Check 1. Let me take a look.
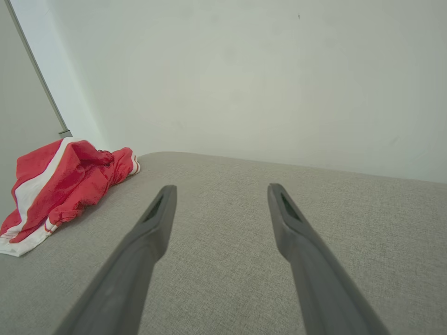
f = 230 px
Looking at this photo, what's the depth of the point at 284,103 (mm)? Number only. 524
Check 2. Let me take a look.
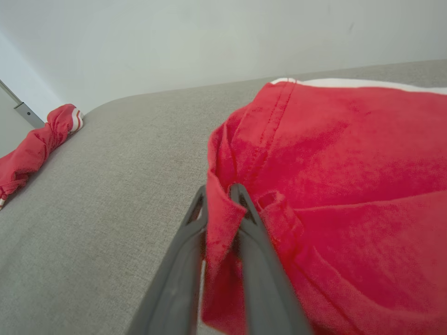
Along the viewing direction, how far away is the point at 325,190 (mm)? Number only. 119
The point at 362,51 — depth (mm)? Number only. 388
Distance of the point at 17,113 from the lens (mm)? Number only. 920
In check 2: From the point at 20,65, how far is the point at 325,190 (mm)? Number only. 1250
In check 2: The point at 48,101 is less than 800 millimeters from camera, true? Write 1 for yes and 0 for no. 0
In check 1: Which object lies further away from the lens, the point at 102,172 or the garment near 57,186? point at 102,172
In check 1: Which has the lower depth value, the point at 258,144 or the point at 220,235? point at 220,235
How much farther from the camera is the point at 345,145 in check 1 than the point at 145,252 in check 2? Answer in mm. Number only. 315
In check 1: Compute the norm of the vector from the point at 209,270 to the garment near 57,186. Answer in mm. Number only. 289
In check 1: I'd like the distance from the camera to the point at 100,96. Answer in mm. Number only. 951
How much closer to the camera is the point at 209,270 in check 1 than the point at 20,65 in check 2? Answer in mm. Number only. 717
